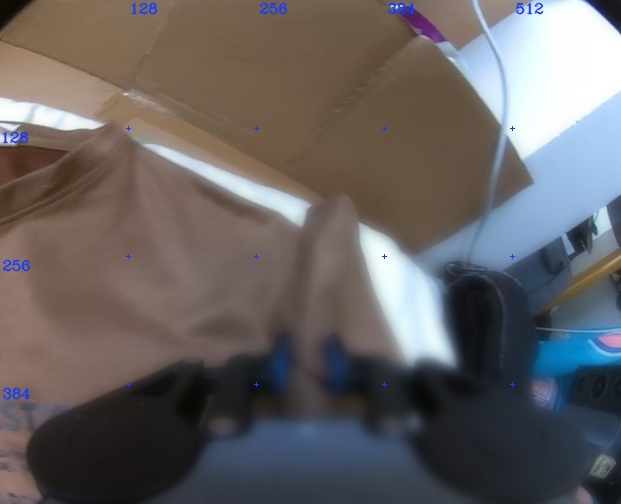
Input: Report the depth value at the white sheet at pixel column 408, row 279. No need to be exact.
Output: approx. 340mm
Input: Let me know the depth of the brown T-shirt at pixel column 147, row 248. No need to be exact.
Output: approx. 159mm
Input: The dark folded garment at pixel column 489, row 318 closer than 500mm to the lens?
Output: yes
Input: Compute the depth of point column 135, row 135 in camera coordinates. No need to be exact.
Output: approx. 216mm
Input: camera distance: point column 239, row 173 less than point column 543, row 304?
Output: yes
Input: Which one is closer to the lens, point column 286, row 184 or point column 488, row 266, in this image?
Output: point column 286, row 184
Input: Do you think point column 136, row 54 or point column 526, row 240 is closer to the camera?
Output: point column 136, row 54
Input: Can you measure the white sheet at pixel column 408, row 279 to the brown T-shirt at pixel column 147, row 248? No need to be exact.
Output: approx. 283mm
